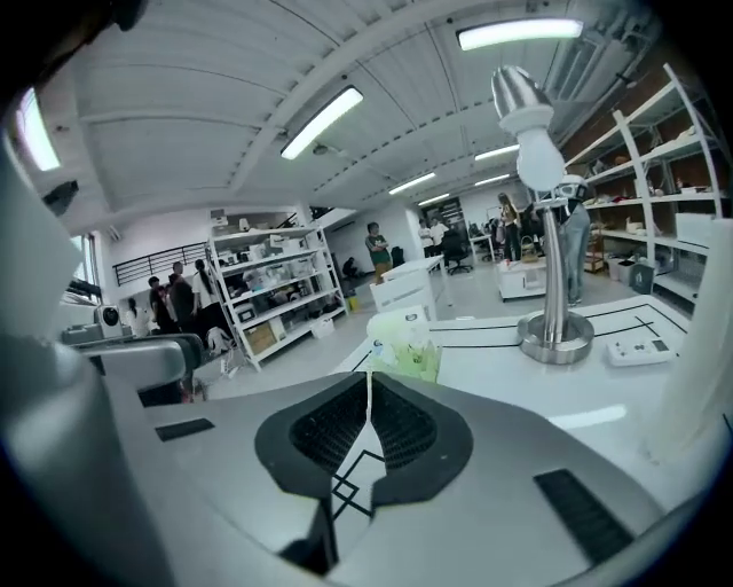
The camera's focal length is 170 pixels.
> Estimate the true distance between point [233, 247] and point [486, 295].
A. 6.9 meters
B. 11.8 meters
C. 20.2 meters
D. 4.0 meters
D.
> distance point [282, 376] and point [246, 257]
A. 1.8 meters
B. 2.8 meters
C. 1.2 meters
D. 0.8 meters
A.
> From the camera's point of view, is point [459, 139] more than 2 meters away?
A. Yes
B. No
A.
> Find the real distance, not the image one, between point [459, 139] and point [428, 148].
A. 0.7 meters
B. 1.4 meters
A.
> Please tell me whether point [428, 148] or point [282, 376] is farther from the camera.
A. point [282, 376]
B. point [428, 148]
B.
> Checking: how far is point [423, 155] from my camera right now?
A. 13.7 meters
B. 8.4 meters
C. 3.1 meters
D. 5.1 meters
C.
